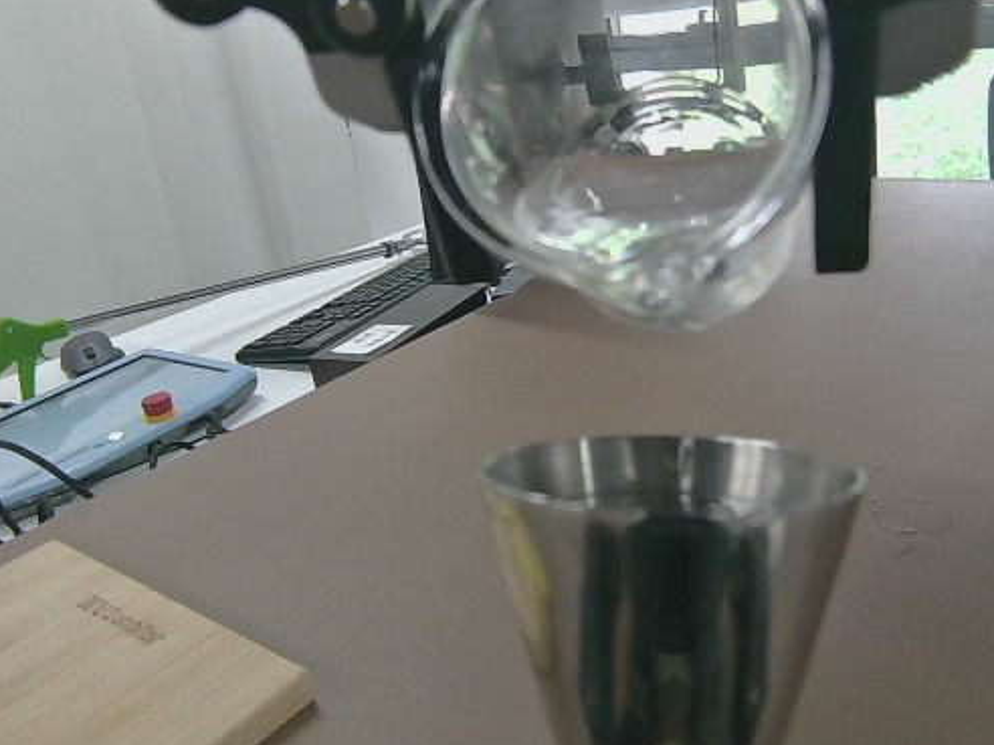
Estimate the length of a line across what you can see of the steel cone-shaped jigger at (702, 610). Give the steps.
Actual span ≈ 3.4 cm
Opposite edges: (518, 610), (821, 610)
Apparent span = 821 - 518 = 303 px
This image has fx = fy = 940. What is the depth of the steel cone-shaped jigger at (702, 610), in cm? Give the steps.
Depth = focal length × actual span / apparent span = 940 × 3.4 / 303 = 10.5 cm
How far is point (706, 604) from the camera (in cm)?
9.8
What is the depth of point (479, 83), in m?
0.150
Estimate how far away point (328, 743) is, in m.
0.394
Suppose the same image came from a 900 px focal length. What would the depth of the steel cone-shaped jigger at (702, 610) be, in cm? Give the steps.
Depth = focal length × actual span / apparent span = 900 × 3.4 / 303 = 10.1 cm
